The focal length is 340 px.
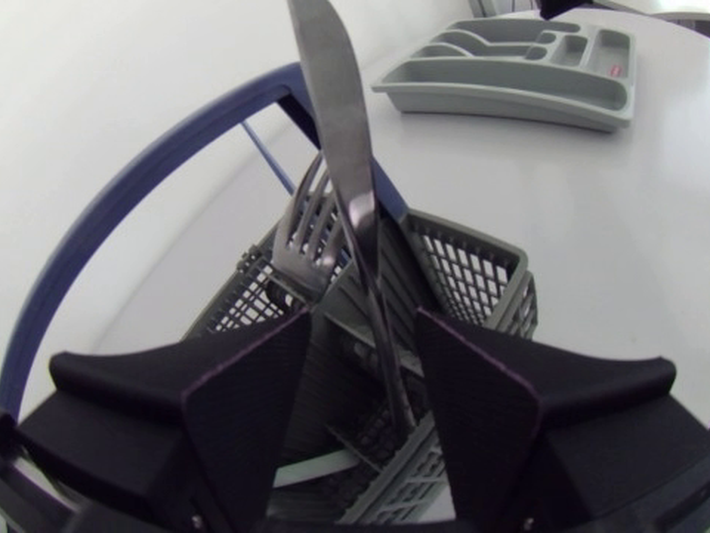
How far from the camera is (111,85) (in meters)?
0.406

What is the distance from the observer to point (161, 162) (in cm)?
8.6

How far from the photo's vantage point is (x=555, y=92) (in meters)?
0.326

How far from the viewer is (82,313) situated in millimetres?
495

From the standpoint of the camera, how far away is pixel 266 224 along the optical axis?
0.451 m

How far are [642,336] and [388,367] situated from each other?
18.6 centimetres

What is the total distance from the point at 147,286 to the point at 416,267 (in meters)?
0.557

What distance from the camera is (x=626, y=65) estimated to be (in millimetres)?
294

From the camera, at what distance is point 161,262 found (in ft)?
1.843

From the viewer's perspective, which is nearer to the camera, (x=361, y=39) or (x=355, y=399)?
(x=355, y=399)

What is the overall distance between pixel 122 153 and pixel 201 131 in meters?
0.551

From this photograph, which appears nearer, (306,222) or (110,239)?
(306,222)

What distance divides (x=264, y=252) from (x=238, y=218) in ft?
1.055

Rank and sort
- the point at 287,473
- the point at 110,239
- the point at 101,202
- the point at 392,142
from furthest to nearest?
the point at 110,239
the point at 392,142
the point at 287,473
the point at 101,202

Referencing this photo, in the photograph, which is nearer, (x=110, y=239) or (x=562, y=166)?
(x=562, y=166)

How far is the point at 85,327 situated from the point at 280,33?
0.731m

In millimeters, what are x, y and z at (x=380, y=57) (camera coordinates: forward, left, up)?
(756, -66, 548)

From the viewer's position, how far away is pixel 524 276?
11.9 centimetres

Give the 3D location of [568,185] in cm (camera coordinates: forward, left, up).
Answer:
(25.7, -19.7, 7.1)

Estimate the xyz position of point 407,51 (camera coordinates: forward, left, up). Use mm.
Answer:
(647, -119, 490)

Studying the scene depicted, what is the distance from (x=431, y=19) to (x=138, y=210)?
0.964 m

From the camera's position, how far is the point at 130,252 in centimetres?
53.8

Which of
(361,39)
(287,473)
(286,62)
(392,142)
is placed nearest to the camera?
(287,473)
